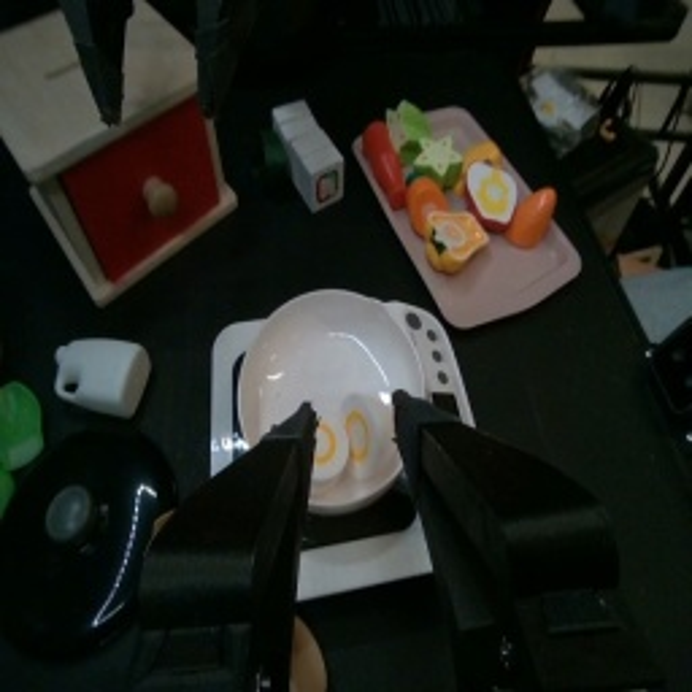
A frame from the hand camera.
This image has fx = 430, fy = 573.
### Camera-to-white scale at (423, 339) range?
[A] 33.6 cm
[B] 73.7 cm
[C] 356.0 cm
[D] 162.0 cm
A

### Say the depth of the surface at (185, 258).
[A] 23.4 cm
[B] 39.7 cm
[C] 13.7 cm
B

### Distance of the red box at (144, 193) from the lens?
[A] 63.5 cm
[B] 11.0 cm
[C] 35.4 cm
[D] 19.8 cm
C

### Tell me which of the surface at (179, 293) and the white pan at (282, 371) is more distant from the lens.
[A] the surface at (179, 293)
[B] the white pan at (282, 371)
A

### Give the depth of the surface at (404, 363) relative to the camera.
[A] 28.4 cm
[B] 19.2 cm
A

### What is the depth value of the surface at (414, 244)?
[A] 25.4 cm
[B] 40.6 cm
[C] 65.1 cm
B

